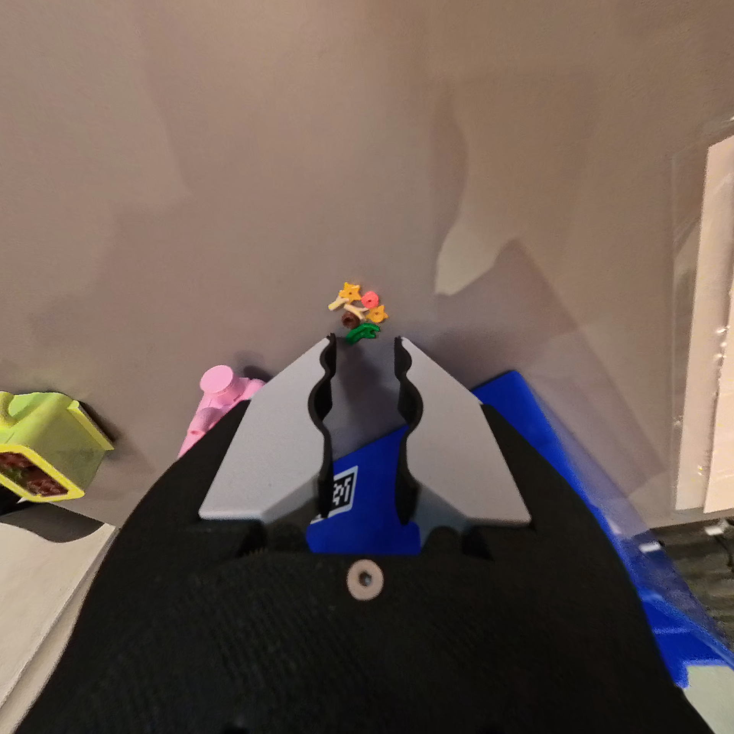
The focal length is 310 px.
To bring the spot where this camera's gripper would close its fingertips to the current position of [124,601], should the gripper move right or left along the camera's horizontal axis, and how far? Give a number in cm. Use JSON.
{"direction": "left", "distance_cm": 4.0}

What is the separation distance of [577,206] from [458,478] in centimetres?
10.7

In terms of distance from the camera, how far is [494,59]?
0.088m

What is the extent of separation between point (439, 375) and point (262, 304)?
9.1cm

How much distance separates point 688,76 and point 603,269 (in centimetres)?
5.7

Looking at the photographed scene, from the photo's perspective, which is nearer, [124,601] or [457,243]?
[124,601]

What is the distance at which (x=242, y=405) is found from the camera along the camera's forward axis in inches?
3.61

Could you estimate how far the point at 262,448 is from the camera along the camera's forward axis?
7.8 cm

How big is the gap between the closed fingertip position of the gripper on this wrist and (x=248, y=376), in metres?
0.077

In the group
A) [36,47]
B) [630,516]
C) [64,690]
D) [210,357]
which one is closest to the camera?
[64,690]

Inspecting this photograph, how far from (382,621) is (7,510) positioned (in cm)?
62.6

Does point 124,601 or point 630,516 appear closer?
point 124,601

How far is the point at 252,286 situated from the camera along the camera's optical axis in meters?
0.141

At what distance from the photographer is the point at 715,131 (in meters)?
0.095

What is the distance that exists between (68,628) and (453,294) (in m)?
2.606

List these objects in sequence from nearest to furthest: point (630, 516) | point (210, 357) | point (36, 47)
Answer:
1. point (36, 47)
2. point (210, 357)
3. point (630, 516)

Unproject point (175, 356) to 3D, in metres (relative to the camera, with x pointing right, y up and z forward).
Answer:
(-0.108, 0.006, 0.173)

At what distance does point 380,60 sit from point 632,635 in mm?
142

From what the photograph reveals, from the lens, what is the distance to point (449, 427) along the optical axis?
85 millimetres

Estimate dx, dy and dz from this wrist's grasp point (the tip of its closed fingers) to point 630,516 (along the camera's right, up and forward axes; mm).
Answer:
(202, -129, 83)

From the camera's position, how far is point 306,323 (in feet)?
0.499

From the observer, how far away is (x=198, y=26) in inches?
3.44

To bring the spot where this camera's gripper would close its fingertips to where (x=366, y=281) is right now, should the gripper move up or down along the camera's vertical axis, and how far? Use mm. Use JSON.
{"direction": "up", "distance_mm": 23}

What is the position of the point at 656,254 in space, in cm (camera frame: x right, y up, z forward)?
(11.2, 4.4, 12.0)

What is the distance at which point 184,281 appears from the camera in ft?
0.463

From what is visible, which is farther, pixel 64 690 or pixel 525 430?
pixel 525 430

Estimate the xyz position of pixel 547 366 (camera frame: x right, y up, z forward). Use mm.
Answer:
(94, 0, 160)
